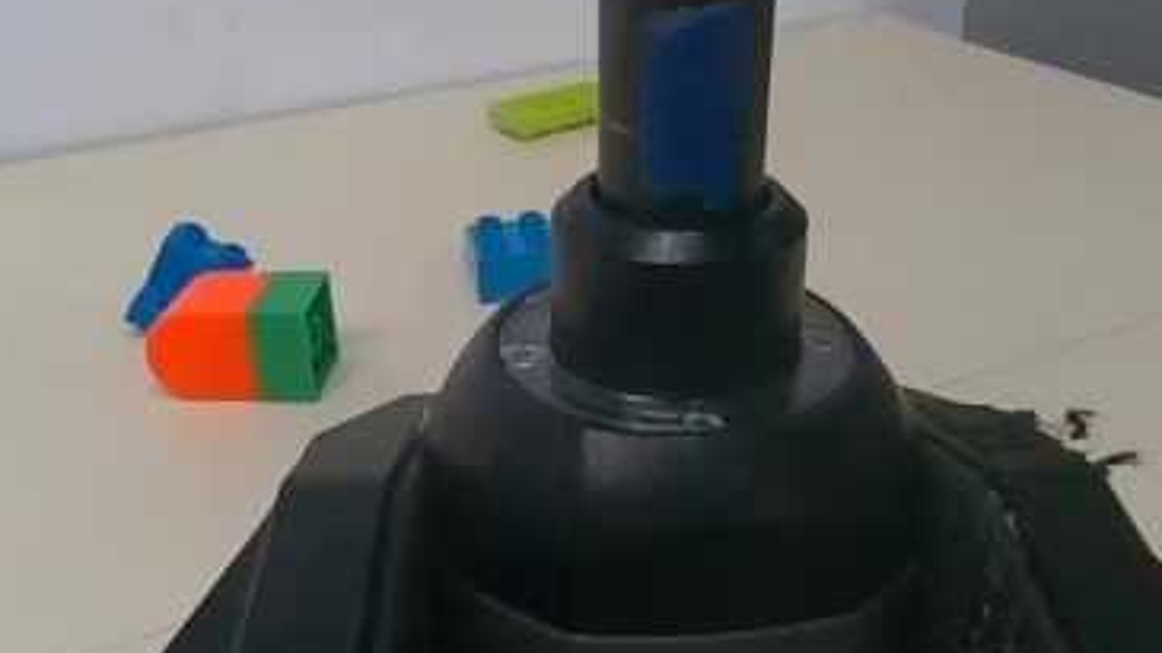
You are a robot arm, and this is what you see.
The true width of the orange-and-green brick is six centimetres.
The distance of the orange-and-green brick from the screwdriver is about thirty-one centimetres.
